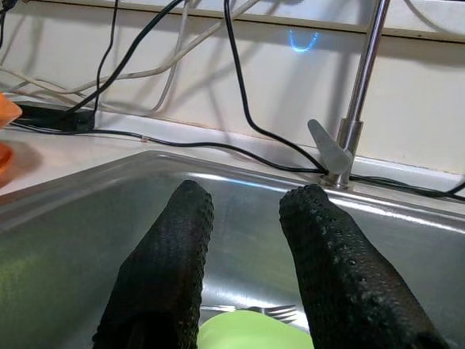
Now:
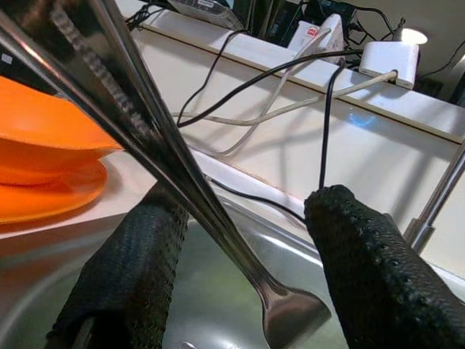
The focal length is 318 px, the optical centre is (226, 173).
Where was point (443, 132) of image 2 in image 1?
[351, 25]
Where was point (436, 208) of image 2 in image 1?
[357, 102]
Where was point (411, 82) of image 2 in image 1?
out of view
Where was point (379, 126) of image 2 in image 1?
[293, 37]
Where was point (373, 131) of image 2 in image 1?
[289, 44]
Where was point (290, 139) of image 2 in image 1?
[214, 76]
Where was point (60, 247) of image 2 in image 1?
out of view
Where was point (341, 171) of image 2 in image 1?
[270, 94]
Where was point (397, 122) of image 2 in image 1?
[309, 28]
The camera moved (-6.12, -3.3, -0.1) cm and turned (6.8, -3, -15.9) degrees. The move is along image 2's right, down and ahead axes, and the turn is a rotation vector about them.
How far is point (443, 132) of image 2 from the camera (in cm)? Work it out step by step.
Match in image 1: (351, 25)
Lens distortion: small
With the camera's turn undone = (351, 25) rotated by (-6.8, 3, 15.9) degrees = (395, 106)
Disparity in x = 395 - 443 = -48 px
Pixels from centre = 395 - 226 = 169 px
Depth = (focal length * move right - pixels from centre * move ahead) / disparity = (318 * (-6.12) - 169 * (-0.1)) / (-48) = (-1946.16 - (-16.9)) / (-48) = -1929.26 / (-48) = 40.2 cm
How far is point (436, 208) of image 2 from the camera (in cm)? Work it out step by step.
Match in image 1: (357, 102)
Lens distortion: small
With the camera's turn undone = (357, 102) rotated by (-6.8, 3, 15.9) degrees = (385, 180)
Disparity in x = 385 - 436 = -51 px
Pixels from centre = 385 - 226 = 159 px
Depth = (focal length * move right - pixels from centre * move ahead) / disparity = (318 * (-6.12) - 159 * (-0.1)) / (-51) = (-1946.16 - (-15.9)) / (-51) = -1930.26 / (-51) = 37.8 cm
